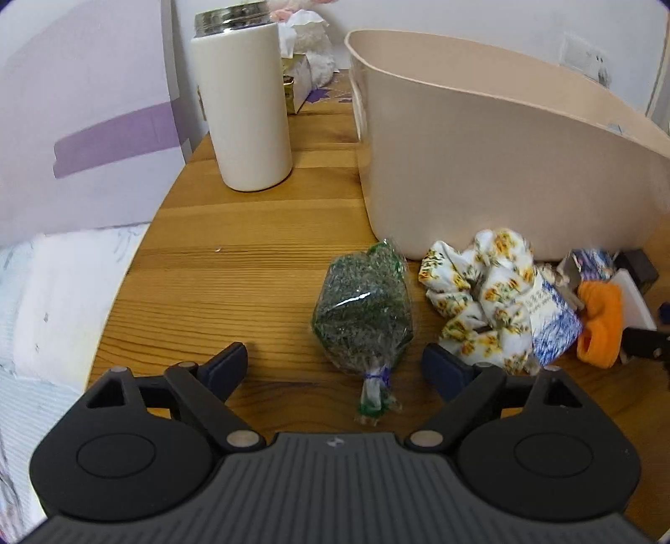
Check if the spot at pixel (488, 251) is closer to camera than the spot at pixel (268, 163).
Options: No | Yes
Yes
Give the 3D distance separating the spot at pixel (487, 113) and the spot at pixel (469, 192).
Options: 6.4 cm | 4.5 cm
4.5 cm
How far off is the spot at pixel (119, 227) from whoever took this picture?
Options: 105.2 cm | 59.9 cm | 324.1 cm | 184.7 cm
59.9 cm
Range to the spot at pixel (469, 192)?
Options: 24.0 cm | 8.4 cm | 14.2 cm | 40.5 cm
14.2 cm
